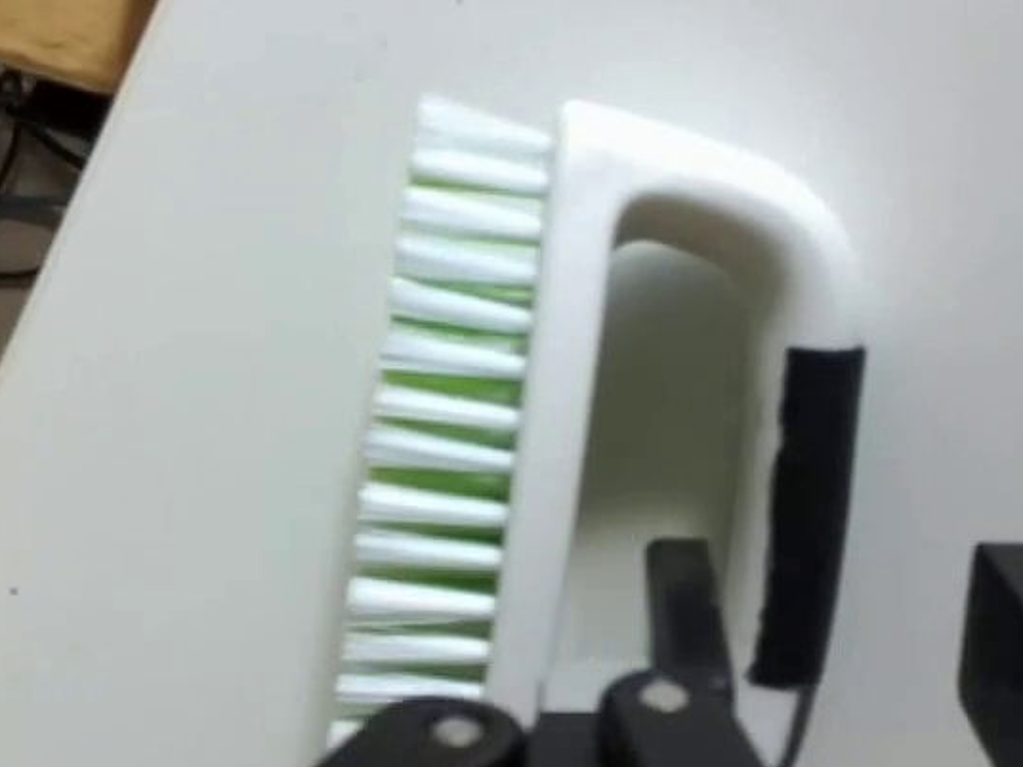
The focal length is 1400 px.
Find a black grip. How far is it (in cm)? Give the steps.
Pixel: (815, 510)
Endpoints: (787, 689), (827, 350)
Span in pixels = √((827 - 787)² + (689 - 350)²) = 341 px
Actual span ≈ 4.8 cm
Distance from the camera = focal length · actual span / span in pixels = 1400 · 4.8 / 341 = 19.7 cm
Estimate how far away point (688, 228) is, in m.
0.185
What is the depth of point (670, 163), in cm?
18.0
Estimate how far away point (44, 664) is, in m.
0.236
